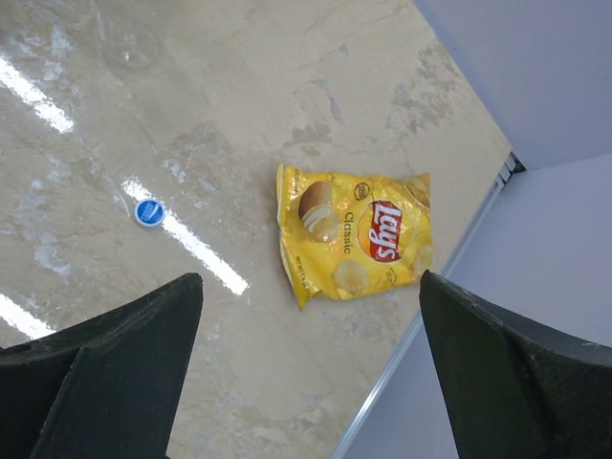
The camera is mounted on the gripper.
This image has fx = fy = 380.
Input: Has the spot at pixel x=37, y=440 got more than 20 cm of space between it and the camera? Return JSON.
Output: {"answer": false}
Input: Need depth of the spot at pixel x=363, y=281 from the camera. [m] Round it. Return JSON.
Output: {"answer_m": 0.49}
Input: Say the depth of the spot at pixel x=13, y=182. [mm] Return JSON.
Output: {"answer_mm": 341}
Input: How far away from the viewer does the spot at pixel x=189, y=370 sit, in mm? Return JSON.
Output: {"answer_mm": 401}
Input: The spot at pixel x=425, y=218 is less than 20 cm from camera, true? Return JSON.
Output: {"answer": false}
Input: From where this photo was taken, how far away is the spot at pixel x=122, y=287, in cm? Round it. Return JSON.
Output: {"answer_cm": 38}
